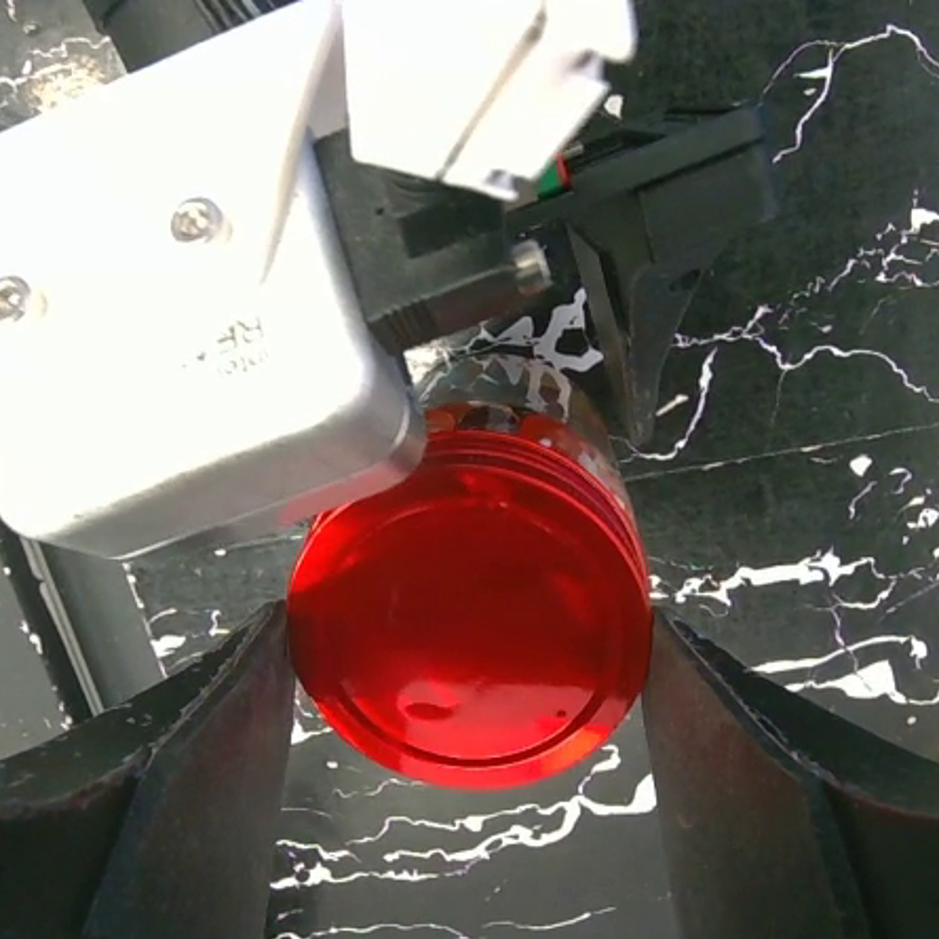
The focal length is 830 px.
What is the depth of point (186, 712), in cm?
9.6
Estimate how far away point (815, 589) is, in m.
0.283
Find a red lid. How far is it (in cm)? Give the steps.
Pixel: (469, 602)
Opposite edges: (334, 726), (624, 508)
Span in the image = sqrt((624 - 334)^2 + (726 - 508)^2) = 363 px
Physical span: about 6.4 cm
Distance = focal length * physical span / span in the image = 830 * 6.4 / 363 = 14.6 cm
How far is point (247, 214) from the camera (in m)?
0.079
